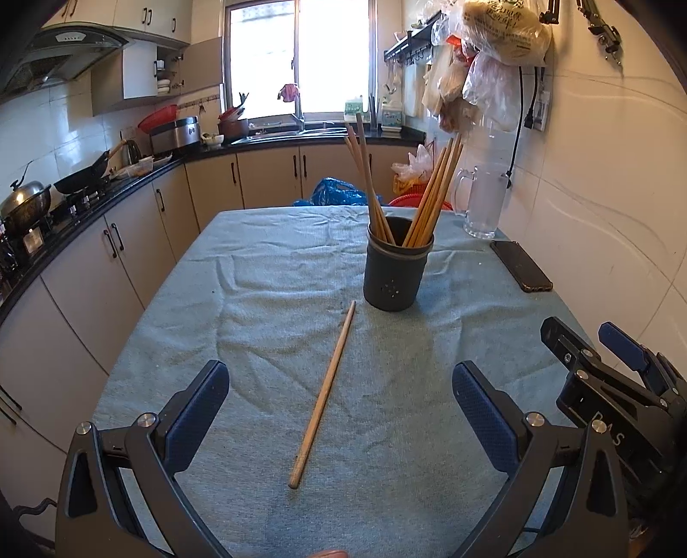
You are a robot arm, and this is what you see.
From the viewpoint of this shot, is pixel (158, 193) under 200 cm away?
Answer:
Yes.
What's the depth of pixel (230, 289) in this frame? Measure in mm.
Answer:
Approximately 376 mm.
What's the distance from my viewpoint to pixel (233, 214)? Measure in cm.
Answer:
Approximately 59.7 cm.
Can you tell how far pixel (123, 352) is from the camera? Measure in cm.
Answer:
Approximately 26.0 cm.
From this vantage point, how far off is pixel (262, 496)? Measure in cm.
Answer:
Approximately 16.1 cm.
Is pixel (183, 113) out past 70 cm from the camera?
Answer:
Yes.
